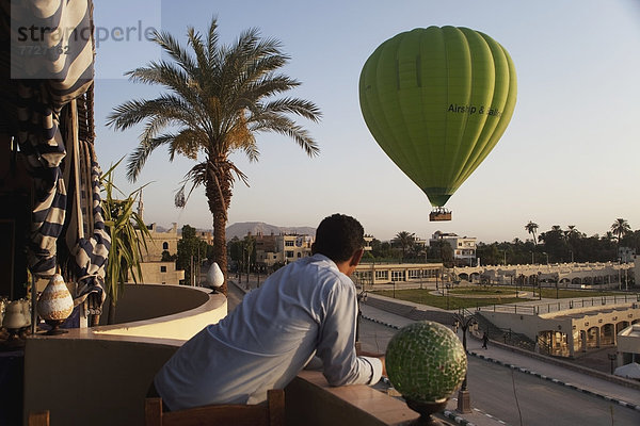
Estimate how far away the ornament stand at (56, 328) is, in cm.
387.4
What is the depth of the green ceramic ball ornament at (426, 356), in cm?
176.7
